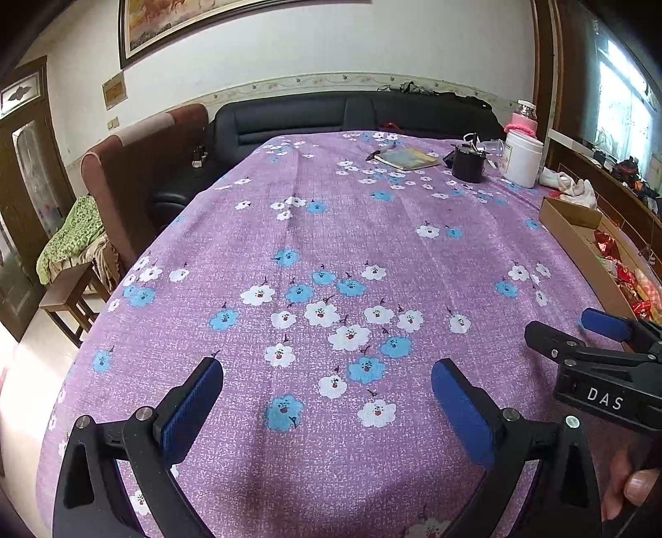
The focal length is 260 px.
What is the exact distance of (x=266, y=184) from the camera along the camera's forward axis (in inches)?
13.72

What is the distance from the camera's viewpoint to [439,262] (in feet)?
0.724

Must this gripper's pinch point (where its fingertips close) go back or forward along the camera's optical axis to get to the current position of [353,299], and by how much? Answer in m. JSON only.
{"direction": "forward", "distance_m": 0.064}

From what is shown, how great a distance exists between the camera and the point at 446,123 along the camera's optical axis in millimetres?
1144

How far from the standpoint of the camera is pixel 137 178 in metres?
0.892

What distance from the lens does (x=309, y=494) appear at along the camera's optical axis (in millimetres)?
98

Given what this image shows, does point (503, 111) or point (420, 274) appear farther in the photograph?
point (503, 111)

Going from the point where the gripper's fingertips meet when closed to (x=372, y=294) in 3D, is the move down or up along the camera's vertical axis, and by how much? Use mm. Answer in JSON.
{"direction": "up", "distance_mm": 28}

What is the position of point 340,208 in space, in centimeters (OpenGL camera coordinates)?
(1.6, 9.1, -29.3)

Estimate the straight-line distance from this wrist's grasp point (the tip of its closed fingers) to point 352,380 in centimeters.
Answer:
3.3

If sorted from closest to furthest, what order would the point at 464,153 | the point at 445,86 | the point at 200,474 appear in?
1. the point at 200,474
2. the point at 464,153
3. the point at 445,86

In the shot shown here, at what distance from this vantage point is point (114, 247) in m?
0.974

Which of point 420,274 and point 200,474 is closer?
point 200,474

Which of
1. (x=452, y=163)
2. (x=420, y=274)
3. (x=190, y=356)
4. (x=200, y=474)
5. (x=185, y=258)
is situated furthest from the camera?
(x=452, y=163)

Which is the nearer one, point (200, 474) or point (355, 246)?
point (200, 474)

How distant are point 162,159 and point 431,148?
4.255 ft

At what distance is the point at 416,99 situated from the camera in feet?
3.642

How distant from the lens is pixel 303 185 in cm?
34.2

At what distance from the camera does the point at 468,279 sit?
0.204 m

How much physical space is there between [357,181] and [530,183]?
0.374 meters

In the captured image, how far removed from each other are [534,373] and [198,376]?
0.212 meters

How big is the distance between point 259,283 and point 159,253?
0.138 metres

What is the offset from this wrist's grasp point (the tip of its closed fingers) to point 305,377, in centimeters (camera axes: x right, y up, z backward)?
(-1.3, -2.2, -2.0)

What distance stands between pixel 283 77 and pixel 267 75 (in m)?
0.108

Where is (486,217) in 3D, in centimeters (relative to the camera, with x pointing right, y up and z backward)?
(20.4, 8.8, -27.1)

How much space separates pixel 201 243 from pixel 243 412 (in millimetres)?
194

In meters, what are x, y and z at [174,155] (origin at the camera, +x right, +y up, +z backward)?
(-0.862, 0.735, -1.114)
